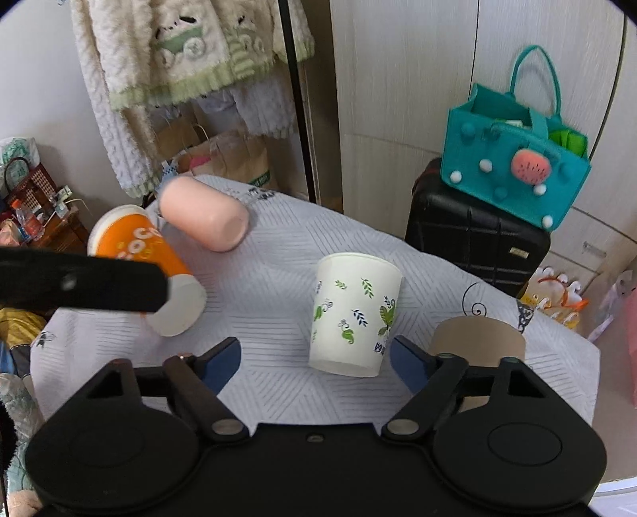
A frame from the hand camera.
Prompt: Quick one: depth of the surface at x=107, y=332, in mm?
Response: Looks like 266 millimetres.

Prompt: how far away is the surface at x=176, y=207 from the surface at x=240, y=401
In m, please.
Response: Looks like 0.212 metres.

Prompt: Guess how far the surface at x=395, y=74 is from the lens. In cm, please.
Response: Looks like 58.4 centimetres.

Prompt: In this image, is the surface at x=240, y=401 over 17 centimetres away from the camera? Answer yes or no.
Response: yes

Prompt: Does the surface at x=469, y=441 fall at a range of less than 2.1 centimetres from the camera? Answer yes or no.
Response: no

